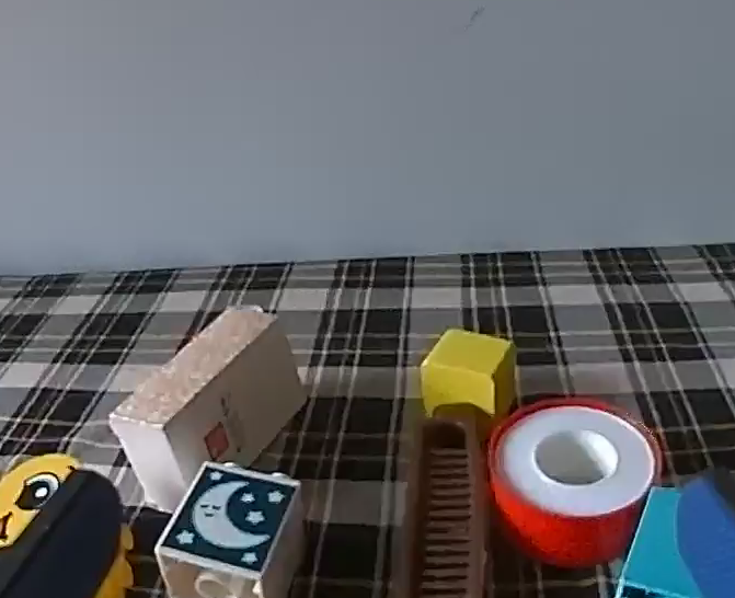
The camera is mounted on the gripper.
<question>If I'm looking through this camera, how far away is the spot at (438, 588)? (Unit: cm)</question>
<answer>17.2 cm</answer>
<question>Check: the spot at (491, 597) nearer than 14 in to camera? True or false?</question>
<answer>true</answer>
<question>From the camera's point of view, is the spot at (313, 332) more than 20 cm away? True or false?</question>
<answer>true</answer>
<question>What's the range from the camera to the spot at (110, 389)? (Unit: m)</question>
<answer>0.290 m</answer>
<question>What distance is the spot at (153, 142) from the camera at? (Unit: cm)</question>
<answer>36.2 cm</answer>
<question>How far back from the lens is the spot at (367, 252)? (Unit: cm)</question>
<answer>38.3 cm</answer>
